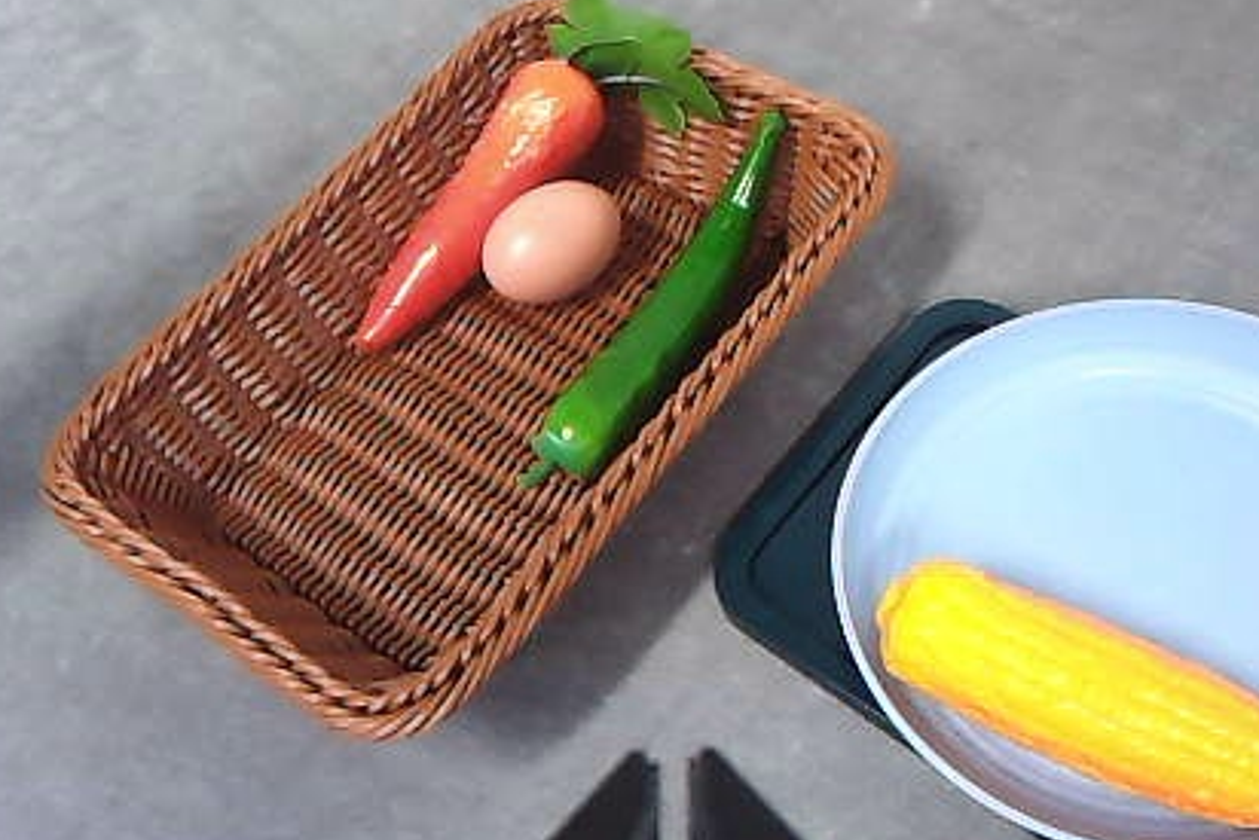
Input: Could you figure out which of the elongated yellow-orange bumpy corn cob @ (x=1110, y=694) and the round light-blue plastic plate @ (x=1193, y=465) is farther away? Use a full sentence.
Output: Of the pair the elongated yellow-orange bumpy corn cob @ (x=1110, y=694) and the round light-blue plastic plate @ (x=1193, y=465), the one farther out is the round light-blue plastic plate.
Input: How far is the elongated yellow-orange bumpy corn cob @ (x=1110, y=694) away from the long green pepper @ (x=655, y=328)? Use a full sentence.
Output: Measured in 3D, the distance from the elongated yellow-orange bumpy corn cob @ (x=1110, y=694) to the long green pepper @ (x=655, y=328) is 20.8 centimetres.
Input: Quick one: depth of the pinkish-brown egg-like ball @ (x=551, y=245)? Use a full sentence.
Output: The estimated depth of the pinkish-brown egg-like ball @ (x=551, y=245) from the camera is 52.7 centimetres.
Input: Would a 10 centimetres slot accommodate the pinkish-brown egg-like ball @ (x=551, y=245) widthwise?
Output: Yes.
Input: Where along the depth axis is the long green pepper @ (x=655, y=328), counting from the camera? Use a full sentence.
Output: Measured from the camera, the long green pepper @ (x=655, y=328) is 51.0 centimetres away.
